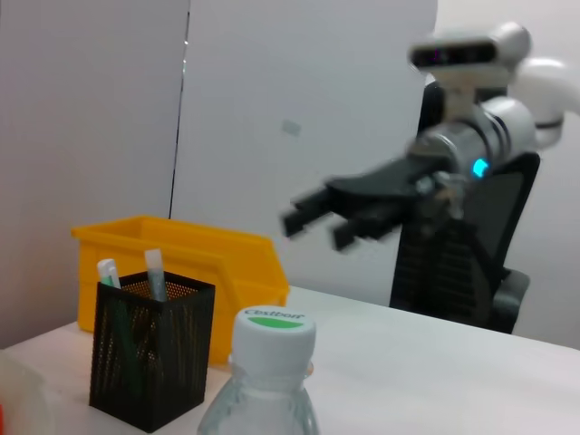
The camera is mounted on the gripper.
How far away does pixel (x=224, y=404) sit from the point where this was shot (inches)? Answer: 8.1 inches
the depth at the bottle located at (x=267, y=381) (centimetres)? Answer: 19.8 centimetres
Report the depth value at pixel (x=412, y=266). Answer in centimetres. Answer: 179.4 centimetres
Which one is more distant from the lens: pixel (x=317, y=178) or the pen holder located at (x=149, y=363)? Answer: Pixel (x=317, y=178)
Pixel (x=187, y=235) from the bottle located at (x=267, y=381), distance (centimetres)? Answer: 52.3 centimetres
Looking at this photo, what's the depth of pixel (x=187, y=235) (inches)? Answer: 27.8 inches
